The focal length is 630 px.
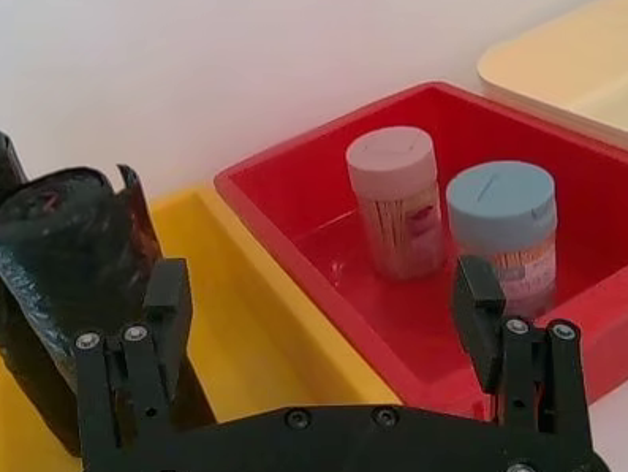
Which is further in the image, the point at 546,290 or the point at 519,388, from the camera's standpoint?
the point at 546,290

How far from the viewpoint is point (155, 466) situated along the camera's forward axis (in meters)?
0.112

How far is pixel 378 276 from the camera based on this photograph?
1.363ft

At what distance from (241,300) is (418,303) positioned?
115 mm

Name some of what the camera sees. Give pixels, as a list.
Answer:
- garbage bag (73,287)

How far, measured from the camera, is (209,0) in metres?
0.420

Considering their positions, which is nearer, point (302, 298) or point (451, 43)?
point (302, 298)

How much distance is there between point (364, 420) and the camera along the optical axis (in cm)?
12.0

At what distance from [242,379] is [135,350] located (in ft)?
0.748

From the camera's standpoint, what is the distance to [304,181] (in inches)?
17.90

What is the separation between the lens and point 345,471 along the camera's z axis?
0.111 m

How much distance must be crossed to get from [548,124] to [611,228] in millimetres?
78

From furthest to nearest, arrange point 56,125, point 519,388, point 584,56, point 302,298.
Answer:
point 584,56
point 56,125
point 302,298
point 519,388

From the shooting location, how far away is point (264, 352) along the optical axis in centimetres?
37.8

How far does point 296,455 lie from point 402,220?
272 mm

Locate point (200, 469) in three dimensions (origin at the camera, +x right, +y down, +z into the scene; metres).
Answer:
(-0.020, 0.041, 0.111)

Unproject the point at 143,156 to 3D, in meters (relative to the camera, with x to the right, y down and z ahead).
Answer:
(-0.124, -0.058, 0.450)

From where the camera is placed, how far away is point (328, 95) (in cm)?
49.1
